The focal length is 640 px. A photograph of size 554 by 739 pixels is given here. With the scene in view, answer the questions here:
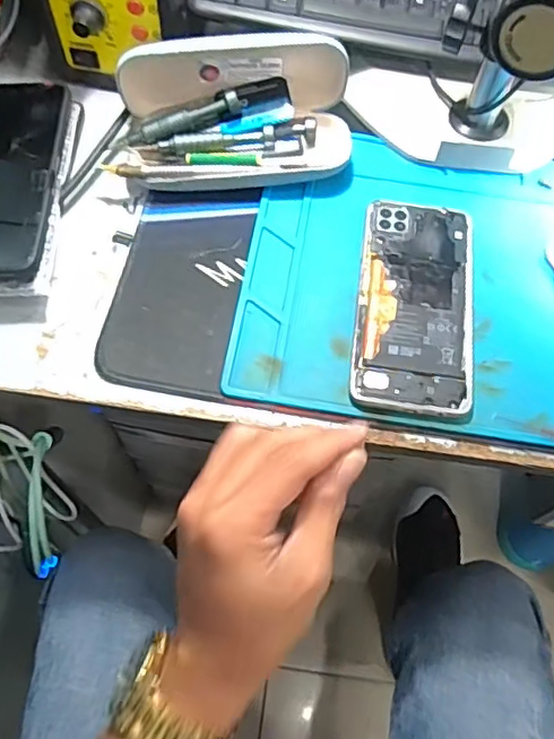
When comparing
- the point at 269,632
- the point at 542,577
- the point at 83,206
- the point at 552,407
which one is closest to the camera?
the point at 269,632

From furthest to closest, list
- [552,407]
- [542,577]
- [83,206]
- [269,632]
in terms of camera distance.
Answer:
[542,577] > [83,206] > [552,407] > [269,632]

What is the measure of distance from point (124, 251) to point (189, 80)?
0.439 feet

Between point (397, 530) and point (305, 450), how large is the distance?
793 mm

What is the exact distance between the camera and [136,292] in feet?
1.397

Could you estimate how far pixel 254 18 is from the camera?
0.470 metres

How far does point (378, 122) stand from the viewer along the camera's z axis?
1.586 feet

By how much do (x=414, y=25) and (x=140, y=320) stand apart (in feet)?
0.987

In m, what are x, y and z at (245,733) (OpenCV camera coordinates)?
(-0.043, 0.511, 0.926)

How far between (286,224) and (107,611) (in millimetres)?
319

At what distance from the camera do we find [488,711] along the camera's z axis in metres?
0.470

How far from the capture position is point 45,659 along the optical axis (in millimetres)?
498

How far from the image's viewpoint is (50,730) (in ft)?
1.519

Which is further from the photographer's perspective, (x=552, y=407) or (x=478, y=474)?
(x=478, y=474)

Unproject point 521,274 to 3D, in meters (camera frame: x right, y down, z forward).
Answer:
(0.169, -0.066, 0.433)

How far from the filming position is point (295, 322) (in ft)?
1.362

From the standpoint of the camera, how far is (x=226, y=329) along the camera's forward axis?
414mm

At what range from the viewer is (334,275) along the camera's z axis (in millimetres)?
430

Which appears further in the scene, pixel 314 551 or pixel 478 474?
pixel 478 474

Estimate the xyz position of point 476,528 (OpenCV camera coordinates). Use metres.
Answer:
(0.342, 0.271, 1.099)

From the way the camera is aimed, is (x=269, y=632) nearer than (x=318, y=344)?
Yes

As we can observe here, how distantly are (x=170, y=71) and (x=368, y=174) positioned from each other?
0.160m
